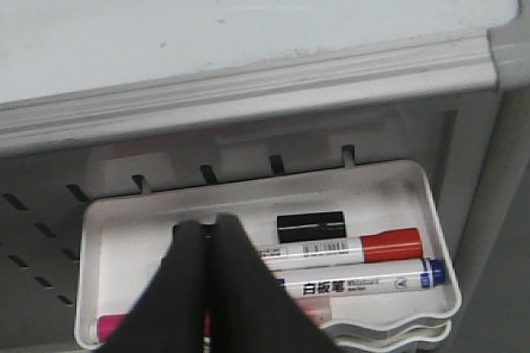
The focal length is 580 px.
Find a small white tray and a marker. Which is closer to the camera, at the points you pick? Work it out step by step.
Small white tray: at (380, 197), depth ≈ 33.5 cm
Marker: at (406, 274), depth ≈ 30.3 cm
Depths: 30.3 < 33.5
Answer: marker
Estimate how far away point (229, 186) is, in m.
0.344
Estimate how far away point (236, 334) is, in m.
0.075
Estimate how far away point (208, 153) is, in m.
0.316
